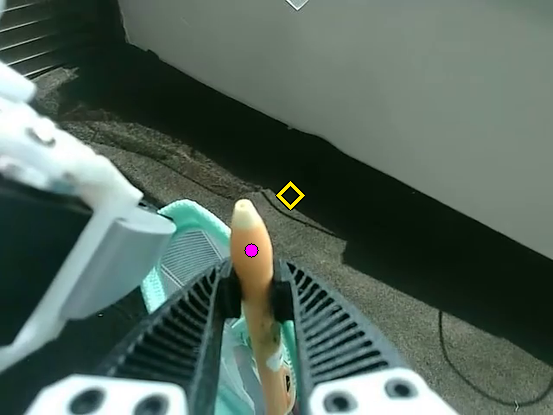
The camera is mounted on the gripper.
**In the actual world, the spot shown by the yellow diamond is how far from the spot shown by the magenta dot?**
~0.336 meters

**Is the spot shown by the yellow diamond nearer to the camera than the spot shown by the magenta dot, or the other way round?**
the spot shown by the magenta dot

